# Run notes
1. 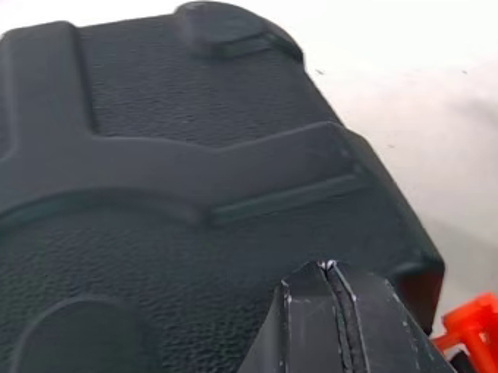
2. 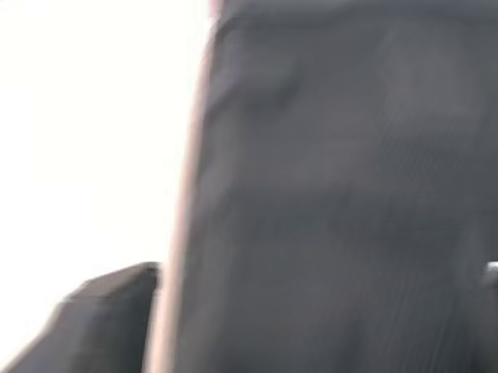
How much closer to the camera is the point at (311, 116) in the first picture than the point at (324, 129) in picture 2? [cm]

2.3 centimetres

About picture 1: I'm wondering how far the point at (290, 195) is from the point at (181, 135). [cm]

2.6 centimetres

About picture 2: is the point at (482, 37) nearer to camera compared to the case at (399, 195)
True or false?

false

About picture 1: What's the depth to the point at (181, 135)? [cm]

12.0 centimetres

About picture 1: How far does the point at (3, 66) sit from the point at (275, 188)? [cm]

6.9 centimetres

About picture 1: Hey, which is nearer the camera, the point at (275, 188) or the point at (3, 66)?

the point at (275, 188)

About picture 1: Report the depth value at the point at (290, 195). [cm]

11.1 centimetres

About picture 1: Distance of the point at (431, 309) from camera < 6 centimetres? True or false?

false

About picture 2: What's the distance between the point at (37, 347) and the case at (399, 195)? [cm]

8.9 centimetres

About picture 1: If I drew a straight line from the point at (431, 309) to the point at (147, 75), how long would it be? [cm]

8.1 centimetres

